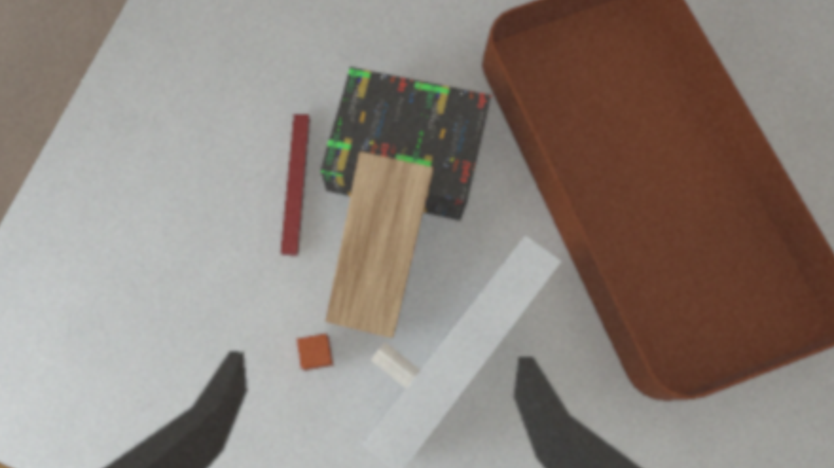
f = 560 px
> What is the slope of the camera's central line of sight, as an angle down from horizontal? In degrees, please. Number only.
71
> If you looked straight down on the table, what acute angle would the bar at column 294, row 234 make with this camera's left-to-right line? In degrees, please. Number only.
88
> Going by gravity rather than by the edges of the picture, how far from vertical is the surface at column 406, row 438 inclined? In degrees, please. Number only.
90
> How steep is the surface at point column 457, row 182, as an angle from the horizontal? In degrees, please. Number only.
0
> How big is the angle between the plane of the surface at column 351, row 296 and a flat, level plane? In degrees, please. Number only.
23
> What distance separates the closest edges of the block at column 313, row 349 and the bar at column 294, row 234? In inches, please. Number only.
3.0
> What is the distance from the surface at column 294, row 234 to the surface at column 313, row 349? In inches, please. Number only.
4.2
